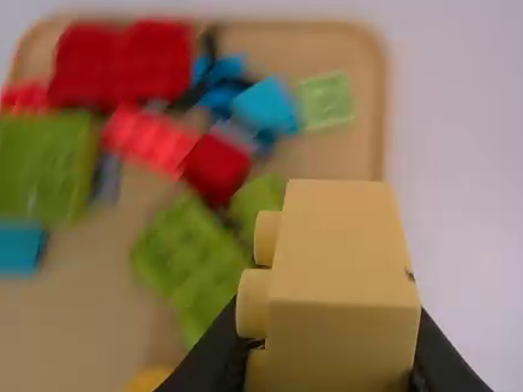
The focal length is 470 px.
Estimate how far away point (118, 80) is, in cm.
30.5
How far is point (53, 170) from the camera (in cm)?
28.0
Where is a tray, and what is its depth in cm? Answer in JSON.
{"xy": [48, 347], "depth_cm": 30.2}
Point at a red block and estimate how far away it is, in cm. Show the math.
Pixel: (109, 67)
Endpoints: (55, 64), (190, 64)
Size in the image = 190 − 55 = 135 px
Physical size ≈ 9.4 cm
Depth = focal length × physical size / size in the image = 470 × 9.4 / 135 = 32.7 cm
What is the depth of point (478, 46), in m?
0.316
